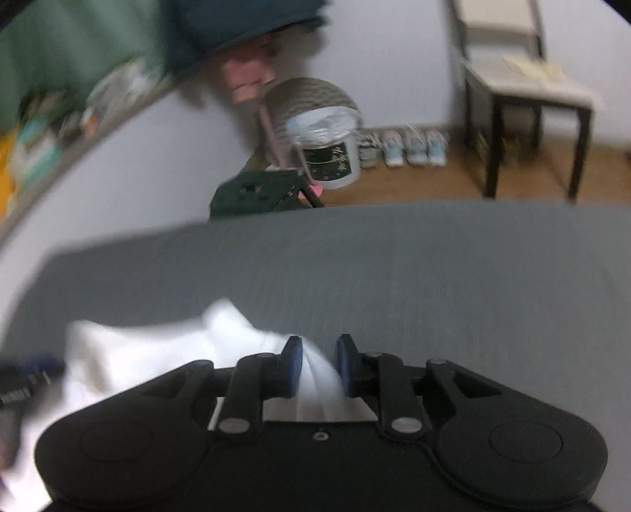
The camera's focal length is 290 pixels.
Give me the depth of the dark-framed chair.

0.661 m

distance camera the white bucket

1.162 m

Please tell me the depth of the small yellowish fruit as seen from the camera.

Small yellowish fruit not found

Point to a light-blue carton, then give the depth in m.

No light-blue carton in view

